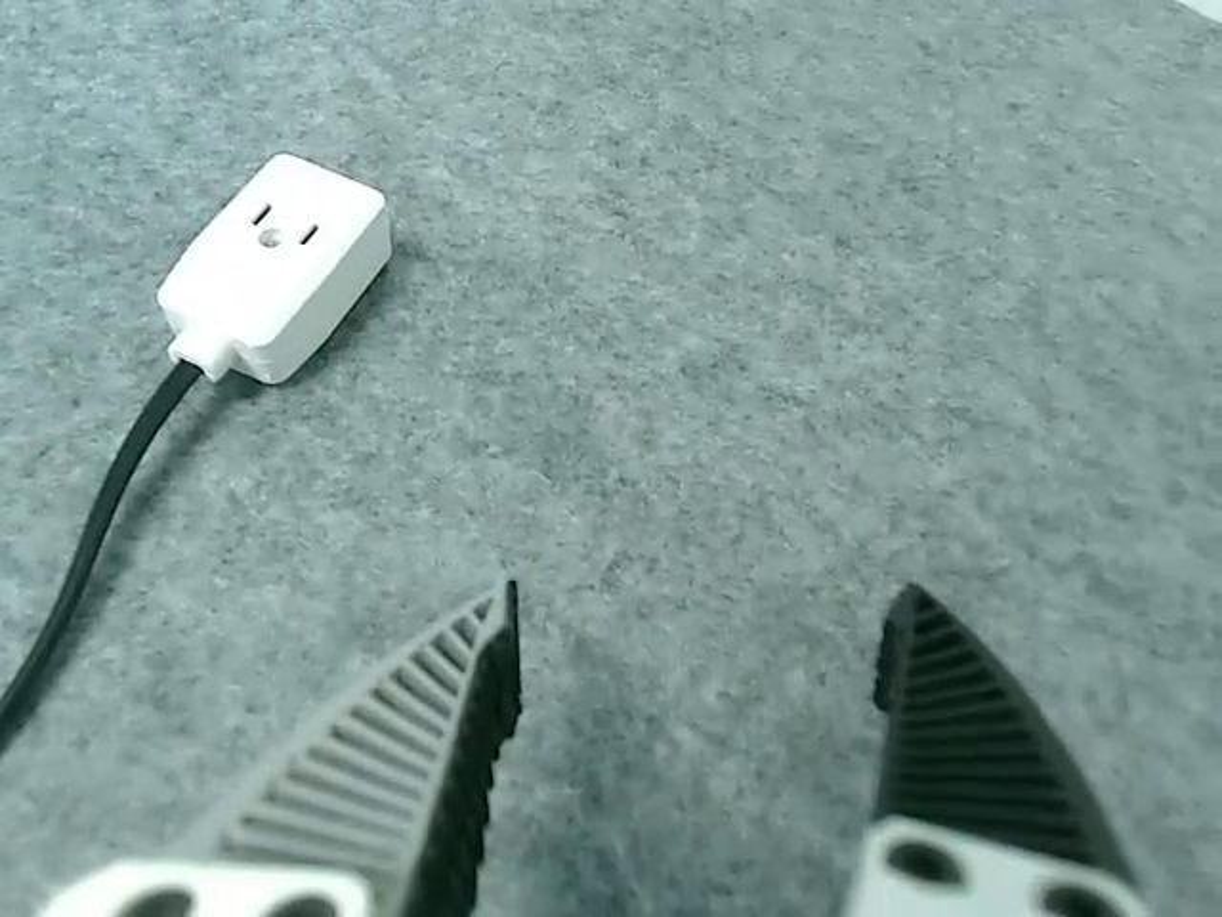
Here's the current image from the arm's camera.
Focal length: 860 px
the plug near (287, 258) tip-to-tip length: 5 cm
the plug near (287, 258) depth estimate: 18 cm
